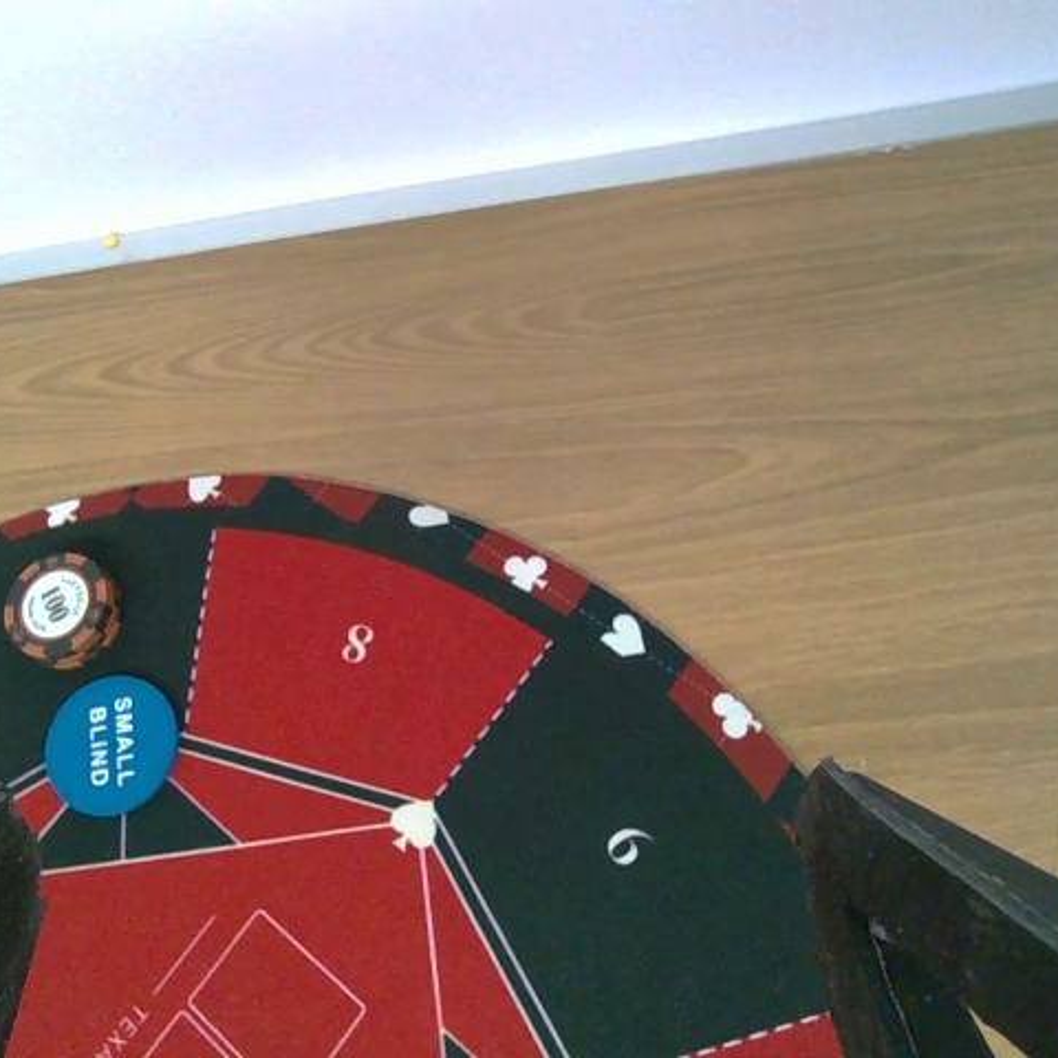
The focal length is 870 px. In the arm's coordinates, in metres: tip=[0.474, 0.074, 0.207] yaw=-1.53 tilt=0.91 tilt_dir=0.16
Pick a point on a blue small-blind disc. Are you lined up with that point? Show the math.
Blue small-blind disc: at (113, 737)
Spot straight below the gripper: (510, 898)
Offset right in the picture ≈ -0.136 m
Offset up in the picture ≈ 0.054 m
Picture right, in the arm's axes = (cos(yaw), sin(yaw)) = (cos(-1.53), sin(-1.53)) = (0.041, -0.999)
Picture up, in the arm's axes = (-sin(yaw), cos(yaw)) = (0.999, 0.041)
Move = offset right · picture right + offset up · picture up = -0.136 · (0.041, -0.999) + 0.054 · (0.999, 0.041) = (0.048, 0.138) m
New position = tip + move = (0.474, 0.074) + (0.048, 0.138) = (0.522, 0.212) m
Length of the move = √(0.048² + 0.138²) = 0.146 m
Lined up (within 0.02 m)? 0.146 ≥ 0.02, so no
